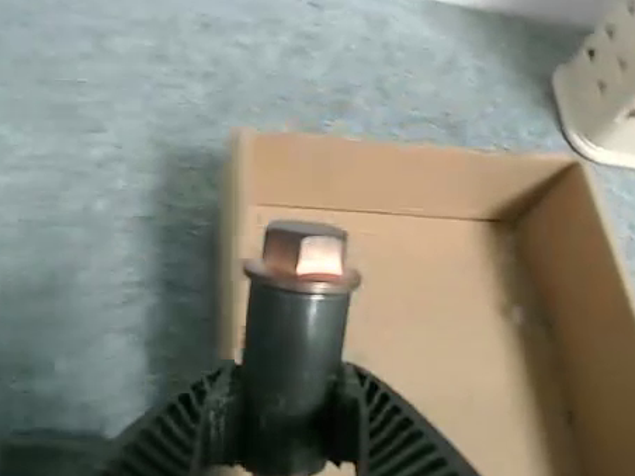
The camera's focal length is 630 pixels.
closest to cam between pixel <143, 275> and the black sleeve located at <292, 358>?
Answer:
The black sleeve located at <292, 358> is nearer the lens.
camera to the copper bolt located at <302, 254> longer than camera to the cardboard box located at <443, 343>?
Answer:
no
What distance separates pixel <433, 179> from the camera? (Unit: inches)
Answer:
Estimated at 10.9 in.
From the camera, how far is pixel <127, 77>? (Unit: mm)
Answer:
Looks like 302 mm.
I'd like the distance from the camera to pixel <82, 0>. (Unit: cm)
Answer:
32.0 cm from the camera.
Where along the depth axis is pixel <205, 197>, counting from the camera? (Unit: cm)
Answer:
The depth is 27.9 cm.
